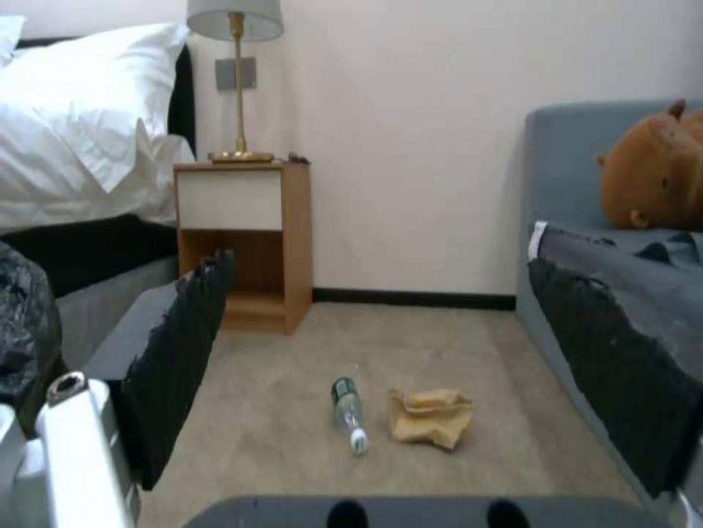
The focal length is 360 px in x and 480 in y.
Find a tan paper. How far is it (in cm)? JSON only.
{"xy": [436, 416], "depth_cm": 76.0}
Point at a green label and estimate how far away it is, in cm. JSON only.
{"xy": [343, 387], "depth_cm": 81.4}
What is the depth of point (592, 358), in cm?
8.9
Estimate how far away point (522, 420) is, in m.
0.813
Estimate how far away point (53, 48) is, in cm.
138.0
